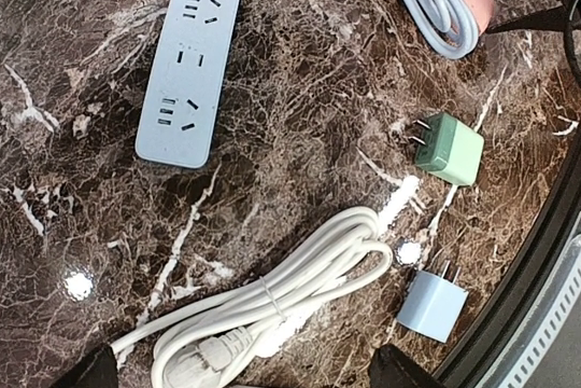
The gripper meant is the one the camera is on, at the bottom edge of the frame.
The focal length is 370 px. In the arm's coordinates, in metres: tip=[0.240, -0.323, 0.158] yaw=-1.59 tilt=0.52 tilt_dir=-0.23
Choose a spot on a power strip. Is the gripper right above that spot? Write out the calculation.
Power strip: at (187, 74)
Spot straight below the gripper: (219, 275)
Error right in the image ≈ -0.019 m
Error up in the image ≈ 0.124 m
Image right, in the arm's axes = (cos(yaw), sin(yaw)) = (cos(-1.59), sin(-1.59)) = (-0.019, -1.000)
Image up, in the arm's axes = (-sin(yaw), cos(yaw)) = (1.000, -0.019)
Move = error right * image right + error up * image up = -0.019 * (-0.019, -1.000) + 0.124 * (1.000, -0.019) = (0.124, 0.017) m
Target = tip + move = (0.240, -0.323) + (0.124, 0.017) = (0.364, -0.306) m
Length of the move = sqrt(0.124^2 + 0.017^2) = 0.125 m
Lined up (within 0.02 m)? 0.125 >= 0.02, so no
